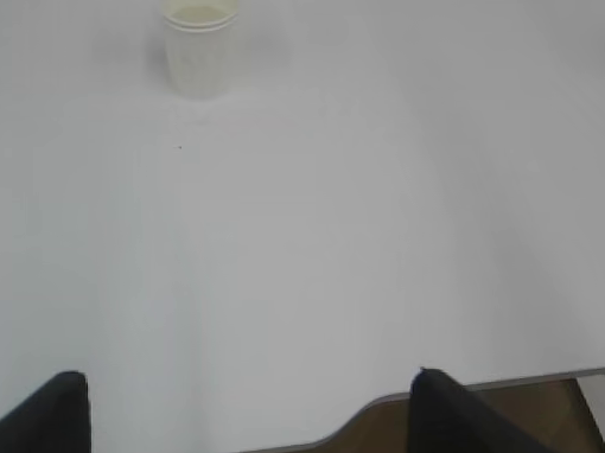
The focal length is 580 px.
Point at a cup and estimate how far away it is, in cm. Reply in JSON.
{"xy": [199, 50], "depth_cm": 48.0}
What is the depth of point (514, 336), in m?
0.421
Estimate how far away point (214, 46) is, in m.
0.477
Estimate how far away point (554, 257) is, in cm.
45.6
